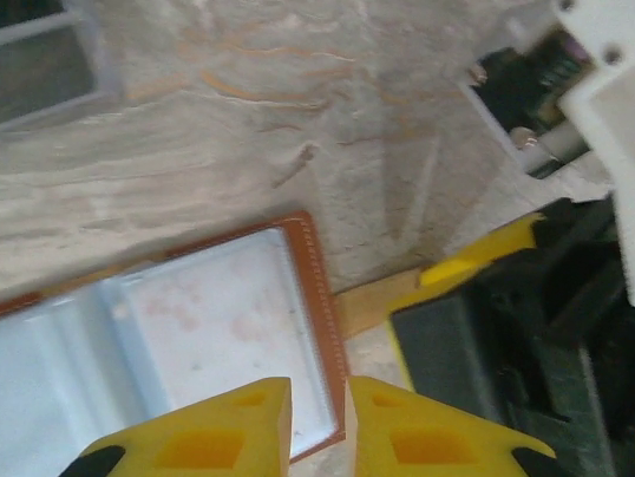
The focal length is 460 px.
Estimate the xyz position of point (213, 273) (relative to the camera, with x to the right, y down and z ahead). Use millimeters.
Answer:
(-38, 13, 169)

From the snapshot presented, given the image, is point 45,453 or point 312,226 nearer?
point 45,453

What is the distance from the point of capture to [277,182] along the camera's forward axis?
0.18 m

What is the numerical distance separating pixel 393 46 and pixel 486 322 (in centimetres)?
12.4

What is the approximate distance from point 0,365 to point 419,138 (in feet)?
0.59

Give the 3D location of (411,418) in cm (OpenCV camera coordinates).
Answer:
(1.4, 2.8, 7.2)

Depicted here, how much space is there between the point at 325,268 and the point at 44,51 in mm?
125

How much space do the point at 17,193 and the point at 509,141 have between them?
0.15 meters

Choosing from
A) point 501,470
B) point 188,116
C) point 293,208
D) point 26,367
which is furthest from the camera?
point 293,208

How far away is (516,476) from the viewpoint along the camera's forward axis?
0.06 meters

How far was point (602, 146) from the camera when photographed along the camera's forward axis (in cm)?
10.0

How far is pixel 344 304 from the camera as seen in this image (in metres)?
0.20

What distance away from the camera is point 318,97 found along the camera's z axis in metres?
0.19

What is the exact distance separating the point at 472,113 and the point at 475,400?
0.14 meters

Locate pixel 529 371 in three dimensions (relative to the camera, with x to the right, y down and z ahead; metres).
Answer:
(0.057, 0.036, 0.126)

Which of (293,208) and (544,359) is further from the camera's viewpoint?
(293,208)

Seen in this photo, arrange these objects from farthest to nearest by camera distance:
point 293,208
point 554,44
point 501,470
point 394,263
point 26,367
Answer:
point 394,263 > point 293,208 > point 26,367 > point 554,44 > point 501,470

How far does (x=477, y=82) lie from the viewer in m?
0.11

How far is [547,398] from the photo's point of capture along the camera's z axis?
11.7 cm

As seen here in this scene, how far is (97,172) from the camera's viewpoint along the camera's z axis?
0.524 ft

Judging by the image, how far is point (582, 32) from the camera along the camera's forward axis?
0.302 feet

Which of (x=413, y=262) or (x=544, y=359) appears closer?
(x=544, y=359)

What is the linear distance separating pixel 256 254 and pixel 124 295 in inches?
1.92
